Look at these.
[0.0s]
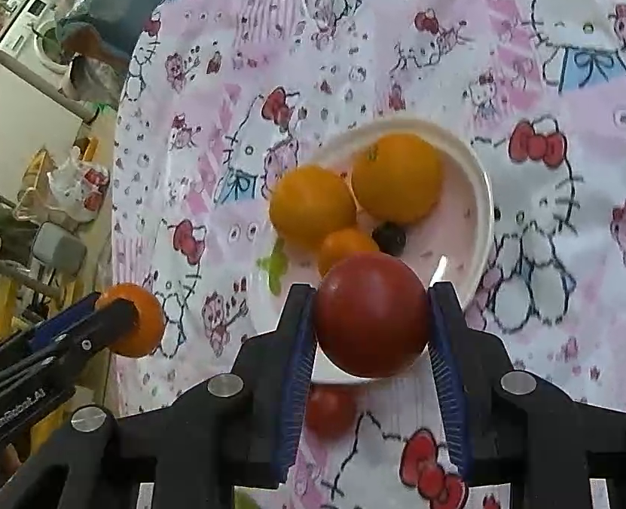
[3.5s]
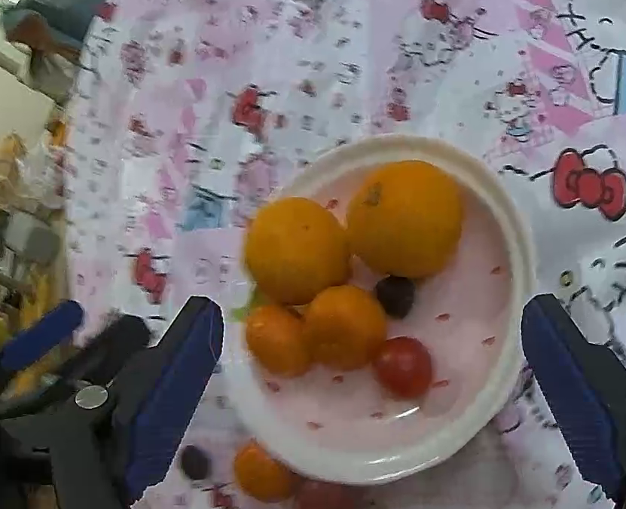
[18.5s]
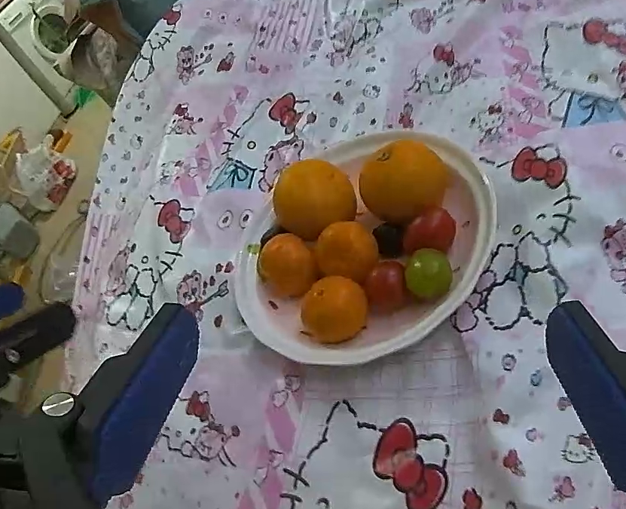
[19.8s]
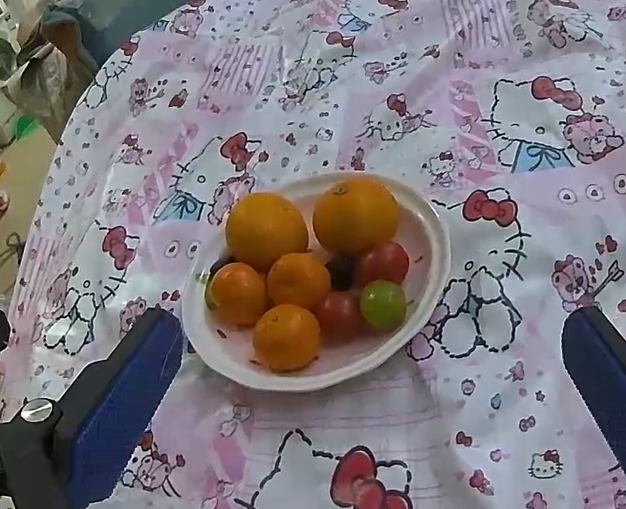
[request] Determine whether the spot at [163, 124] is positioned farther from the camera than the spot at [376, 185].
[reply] yes
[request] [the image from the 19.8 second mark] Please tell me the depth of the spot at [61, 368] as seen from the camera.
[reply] roughly 338 millimetres
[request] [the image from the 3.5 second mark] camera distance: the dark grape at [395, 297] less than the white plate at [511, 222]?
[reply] no
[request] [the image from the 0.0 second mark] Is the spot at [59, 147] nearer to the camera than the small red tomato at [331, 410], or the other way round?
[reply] the small red tomato at [331, 410]
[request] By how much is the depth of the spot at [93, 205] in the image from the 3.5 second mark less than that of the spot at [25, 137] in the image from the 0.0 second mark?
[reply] 1743 millimetres
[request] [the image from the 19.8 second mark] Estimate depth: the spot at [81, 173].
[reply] roughly 526 millimetres
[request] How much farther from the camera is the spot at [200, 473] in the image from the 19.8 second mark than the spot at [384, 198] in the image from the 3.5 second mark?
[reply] 47 millimetres
